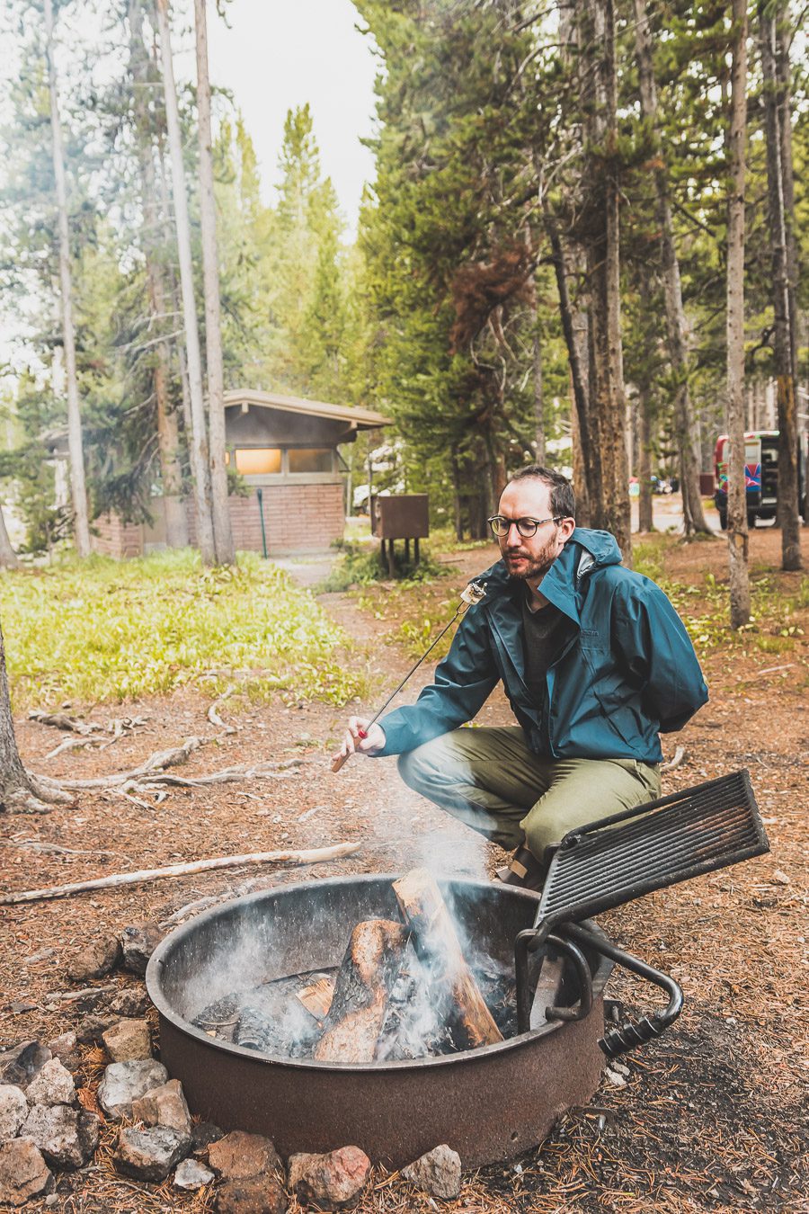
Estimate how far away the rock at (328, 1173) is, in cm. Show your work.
Endpoints: (287, 1176), (369, 1176)
True size ≈ 19.9 cm
Apparent size = 369 - 287 = 82 px
Focal length ≈ 940 px
Depth = focal length · true size / apparent size = 940 · 19.9 / 82 = 228.1 cm
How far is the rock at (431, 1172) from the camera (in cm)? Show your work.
Endpoints: (401, 1173), (461, 1173)
True size ≈ 14.9 cm
Apparent size = 461 - 401 = 60 px
Depth = focal length · true size / apparent size = 940 · 14.9 / 60 = 233.4 cm
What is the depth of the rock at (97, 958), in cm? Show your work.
Endpoints: (69, 979), (120, 943)
True size ≈ 22.6 cm
Apparent size = √((120 - 69)² + (979 - 943)²) = 62 px
Depth = focal length · true size / apparent size = 940 · 22.6 / 62 = 342.6 cm
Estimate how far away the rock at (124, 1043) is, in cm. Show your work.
Endpoints: (102, 1039), (150, 1039)
True size ≈ 14.8 cm
Apparent size = 150 - 102 = 48 px
Depth = focal length · true size / apparent size = 940 · 14.8 / 48 = 289.8 cm
